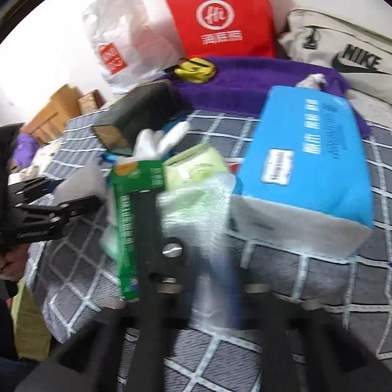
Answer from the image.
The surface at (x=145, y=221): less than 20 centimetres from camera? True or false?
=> True.
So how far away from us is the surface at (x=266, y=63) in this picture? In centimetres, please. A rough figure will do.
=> 31 centimetres.
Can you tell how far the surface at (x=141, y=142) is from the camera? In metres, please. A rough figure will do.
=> 0.21 metres.
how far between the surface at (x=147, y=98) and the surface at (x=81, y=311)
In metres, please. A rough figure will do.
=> 0.27 metres.
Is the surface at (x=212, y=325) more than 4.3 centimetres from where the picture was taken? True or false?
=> True.
